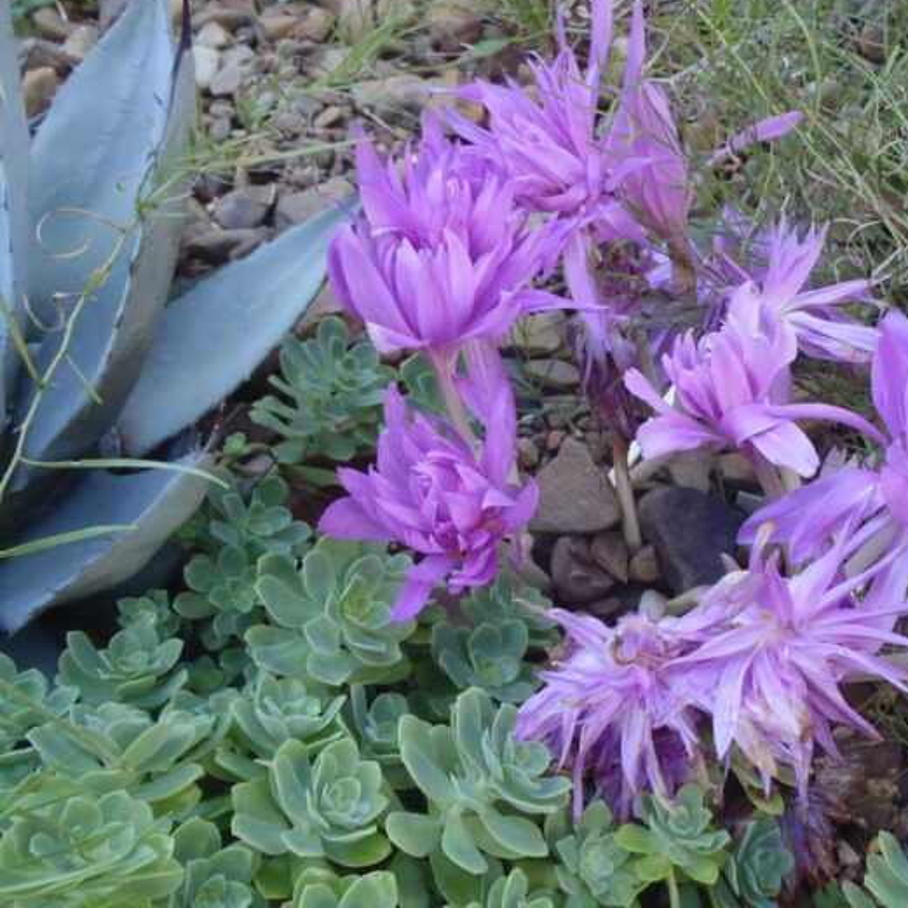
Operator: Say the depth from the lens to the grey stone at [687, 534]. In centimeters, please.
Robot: ~87.9 cm
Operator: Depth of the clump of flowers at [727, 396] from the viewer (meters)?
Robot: ~0.730 m
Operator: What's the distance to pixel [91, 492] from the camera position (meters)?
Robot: ~0.854 m
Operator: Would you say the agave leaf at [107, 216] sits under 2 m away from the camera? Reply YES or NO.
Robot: YES
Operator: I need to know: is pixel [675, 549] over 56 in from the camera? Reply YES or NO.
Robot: NO
